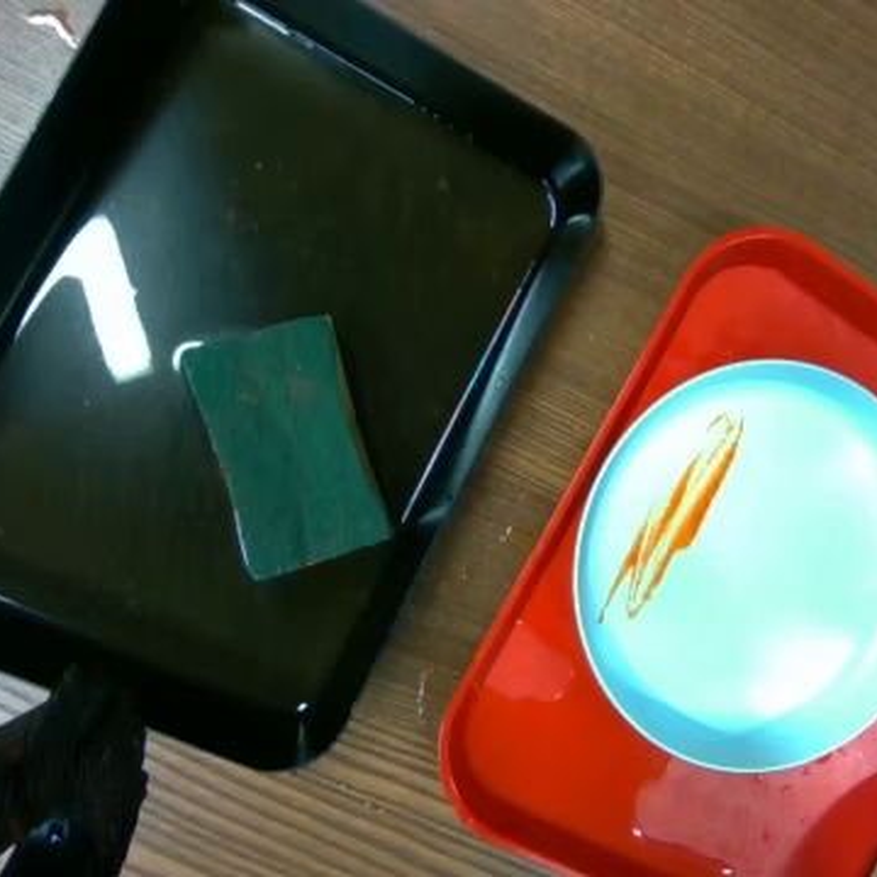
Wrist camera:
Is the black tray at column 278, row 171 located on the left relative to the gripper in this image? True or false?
true
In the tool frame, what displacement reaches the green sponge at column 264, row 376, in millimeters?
left: 99 mm, down: 35 mm, forward: 200 mm
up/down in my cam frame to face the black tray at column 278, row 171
up
